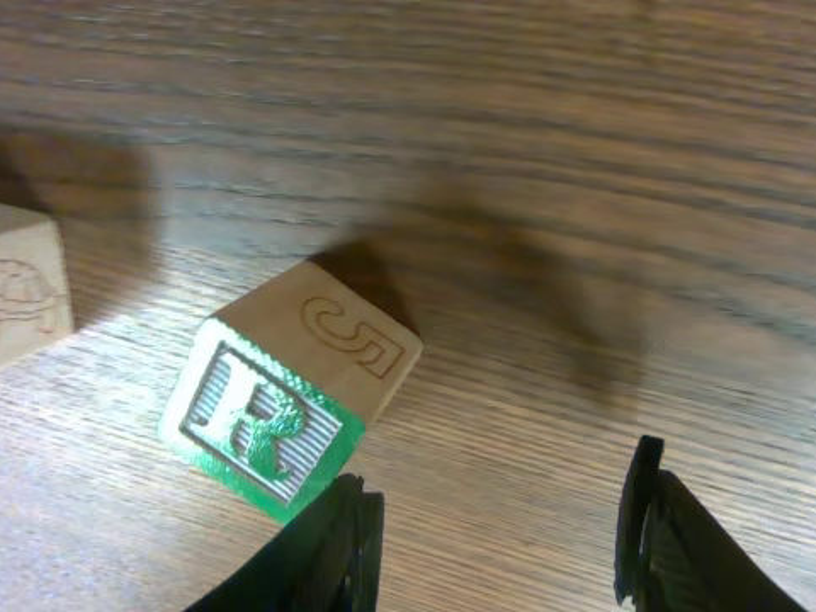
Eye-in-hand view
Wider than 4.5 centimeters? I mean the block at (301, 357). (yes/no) No.
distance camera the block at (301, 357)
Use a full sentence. From the lens, the block at (301, 357) is about 9 centimeters away.
